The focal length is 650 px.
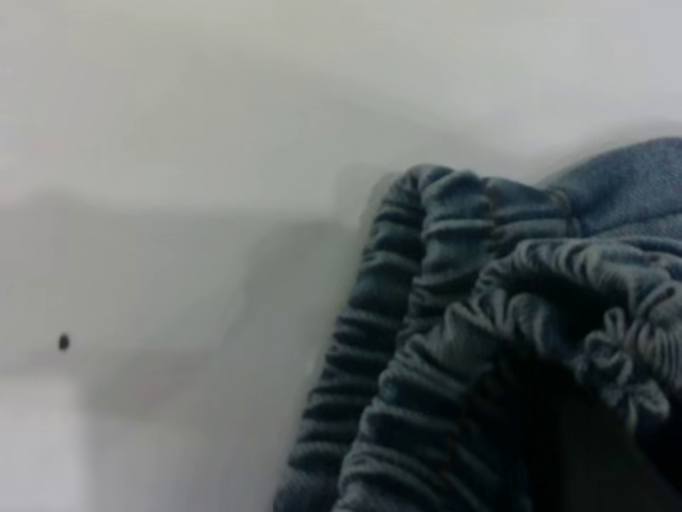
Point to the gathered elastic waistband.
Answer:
[480, 352]

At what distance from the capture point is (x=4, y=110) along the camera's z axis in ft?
0.675

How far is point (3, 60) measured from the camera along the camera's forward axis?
0.209 metres

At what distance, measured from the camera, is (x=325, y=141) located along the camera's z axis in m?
0.227
